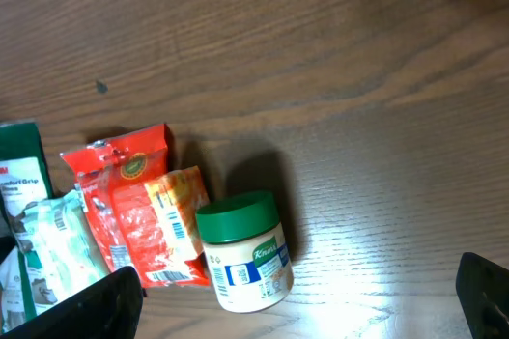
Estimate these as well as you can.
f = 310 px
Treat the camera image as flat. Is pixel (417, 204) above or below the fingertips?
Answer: Pixel (417, 204) appears above the fingertips in the camera image.
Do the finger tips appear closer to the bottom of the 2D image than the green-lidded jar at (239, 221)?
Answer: Yes.
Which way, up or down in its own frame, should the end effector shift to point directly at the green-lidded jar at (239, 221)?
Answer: The gripper should go down.
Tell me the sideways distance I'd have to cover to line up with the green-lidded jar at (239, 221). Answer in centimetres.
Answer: 3.9cm to the left.
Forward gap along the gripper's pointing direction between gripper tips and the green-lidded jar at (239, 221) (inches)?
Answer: 4.9in more.
